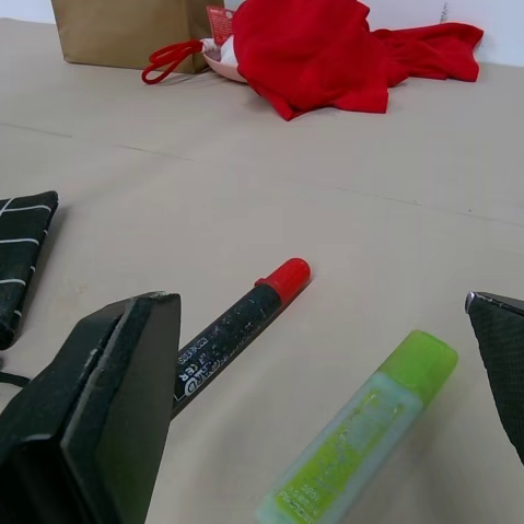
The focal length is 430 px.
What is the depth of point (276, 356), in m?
0.21
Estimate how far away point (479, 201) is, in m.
0.31
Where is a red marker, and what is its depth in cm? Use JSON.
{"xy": [240, 325], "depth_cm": 20.7}
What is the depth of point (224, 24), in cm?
56.4
